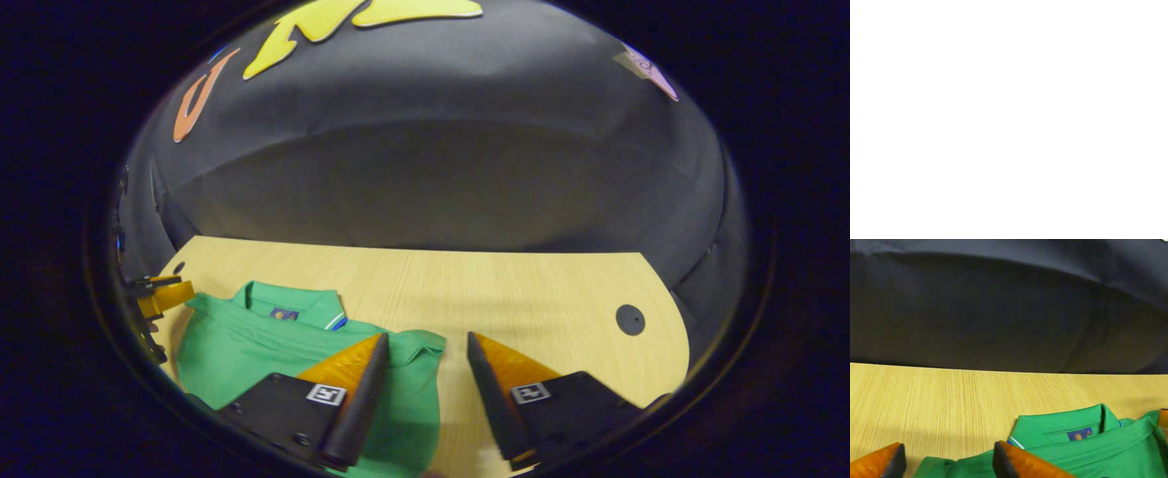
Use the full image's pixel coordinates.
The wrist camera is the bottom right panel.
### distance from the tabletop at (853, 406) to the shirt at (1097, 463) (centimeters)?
27.3cm.

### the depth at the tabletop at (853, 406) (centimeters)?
16.9cm.

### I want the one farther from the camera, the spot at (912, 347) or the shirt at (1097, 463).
The spot at (912, 347).

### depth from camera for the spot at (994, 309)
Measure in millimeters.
250mm.

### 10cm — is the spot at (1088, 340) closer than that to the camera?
Nope.

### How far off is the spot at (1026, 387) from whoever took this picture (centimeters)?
28.2cm.

